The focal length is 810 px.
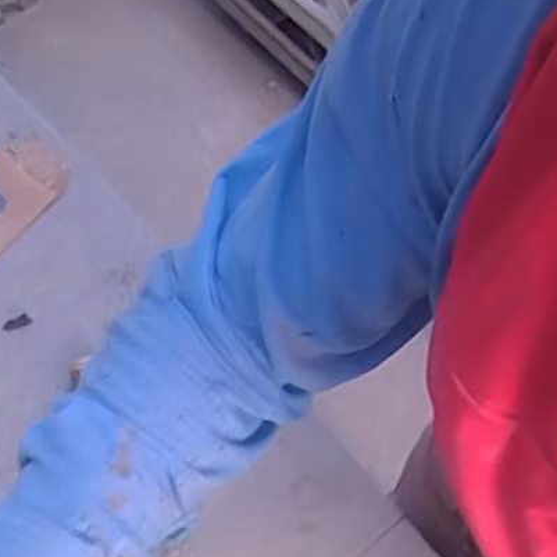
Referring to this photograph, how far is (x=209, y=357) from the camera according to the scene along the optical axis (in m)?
0.381

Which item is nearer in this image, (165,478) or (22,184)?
(165,478)

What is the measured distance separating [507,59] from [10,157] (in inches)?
24.76

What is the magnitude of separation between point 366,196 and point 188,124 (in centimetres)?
143.2

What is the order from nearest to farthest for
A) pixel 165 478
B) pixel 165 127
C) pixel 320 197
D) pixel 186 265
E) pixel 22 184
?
pixel 320 197 → pixel 165 478 → pixel 186 265 → pixel 22 184 → pixel 165 127

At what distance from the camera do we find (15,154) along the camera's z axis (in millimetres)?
780

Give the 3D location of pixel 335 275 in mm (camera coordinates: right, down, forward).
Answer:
(24, -1, 341)

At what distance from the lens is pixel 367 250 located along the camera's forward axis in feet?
1.076

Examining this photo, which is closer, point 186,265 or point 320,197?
point 320,197

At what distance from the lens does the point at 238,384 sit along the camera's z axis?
0.390 meters

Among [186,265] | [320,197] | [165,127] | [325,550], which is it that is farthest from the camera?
[165,127]

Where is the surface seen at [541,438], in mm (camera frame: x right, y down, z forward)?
(82, 50, 260)

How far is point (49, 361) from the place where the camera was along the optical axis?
70.6 centimetres

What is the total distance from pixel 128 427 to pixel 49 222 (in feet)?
1.500

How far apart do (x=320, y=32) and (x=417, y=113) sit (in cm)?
147.8

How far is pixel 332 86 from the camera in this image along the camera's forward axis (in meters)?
0.304

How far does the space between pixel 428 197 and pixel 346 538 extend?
0.447 meters

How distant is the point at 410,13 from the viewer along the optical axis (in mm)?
270

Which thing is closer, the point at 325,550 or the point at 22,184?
the point at 325,550

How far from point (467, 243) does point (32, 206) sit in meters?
0.586

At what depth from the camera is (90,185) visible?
0.791 meters

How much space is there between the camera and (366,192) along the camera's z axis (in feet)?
1.011

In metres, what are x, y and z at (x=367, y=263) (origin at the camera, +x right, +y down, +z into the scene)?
(0.036, -0.006, 0.333)
